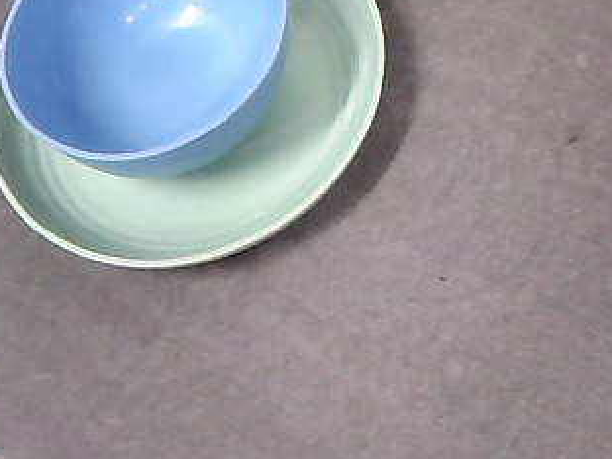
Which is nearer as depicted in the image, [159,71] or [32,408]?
[32,408]

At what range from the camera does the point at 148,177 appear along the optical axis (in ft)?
1.300

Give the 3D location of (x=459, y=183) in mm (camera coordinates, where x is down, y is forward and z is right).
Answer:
(-21, 401, 69)

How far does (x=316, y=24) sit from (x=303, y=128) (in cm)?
5.7

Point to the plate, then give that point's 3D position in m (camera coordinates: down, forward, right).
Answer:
(314,114), at (-0.054, 0.422, 0.004)

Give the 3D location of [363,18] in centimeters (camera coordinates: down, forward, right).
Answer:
(-9.8, 42.2, 2.7)

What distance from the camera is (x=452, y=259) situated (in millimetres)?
387

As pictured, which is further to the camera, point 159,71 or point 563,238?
point 159,71

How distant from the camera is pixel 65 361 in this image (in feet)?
1.325

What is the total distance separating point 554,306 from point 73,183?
238 mm

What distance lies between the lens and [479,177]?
401 mm

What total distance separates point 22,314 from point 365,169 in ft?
0.580

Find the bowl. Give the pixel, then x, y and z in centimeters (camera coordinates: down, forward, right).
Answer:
(148, 34), at (-9.8, 45.4, -8.0)

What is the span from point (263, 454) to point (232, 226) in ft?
0.340

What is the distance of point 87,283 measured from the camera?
1.376 ft

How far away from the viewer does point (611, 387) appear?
0.353 meters

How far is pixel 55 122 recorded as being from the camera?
41.1cm

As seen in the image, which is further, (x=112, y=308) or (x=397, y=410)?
(x=112, y=308)

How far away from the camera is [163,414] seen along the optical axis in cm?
38.3
